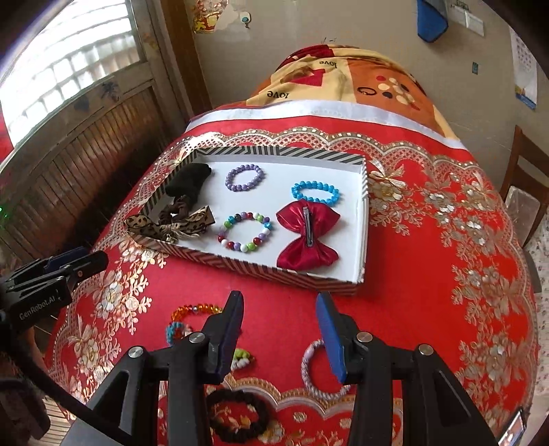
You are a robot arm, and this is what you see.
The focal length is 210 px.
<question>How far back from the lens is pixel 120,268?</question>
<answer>10.8 inches, roughly.</answer>
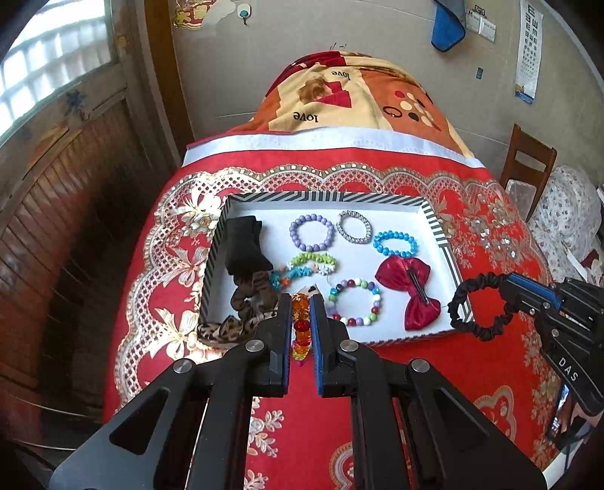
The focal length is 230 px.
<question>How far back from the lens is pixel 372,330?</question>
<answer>10.1 inches, roughly.</answer>
